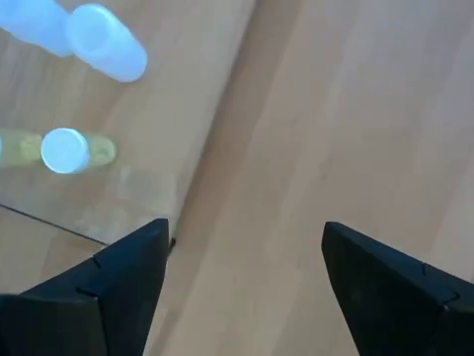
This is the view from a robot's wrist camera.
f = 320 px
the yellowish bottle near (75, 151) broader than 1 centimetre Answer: yes
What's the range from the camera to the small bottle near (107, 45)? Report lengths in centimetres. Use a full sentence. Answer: The estimated depth of the small bottle near (107, 45) from the camera is 18.4 centimetres.
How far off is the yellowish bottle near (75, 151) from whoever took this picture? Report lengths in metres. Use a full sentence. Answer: From where the picture was taken, the yellowish bottle near (75, 151) is about 0.187 metres away.
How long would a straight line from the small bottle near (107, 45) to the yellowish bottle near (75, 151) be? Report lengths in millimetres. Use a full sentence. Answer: As the crow flies, the small bottle near (107, 45) to the yellowish bottle near (75, 151) is 64 millimetres.
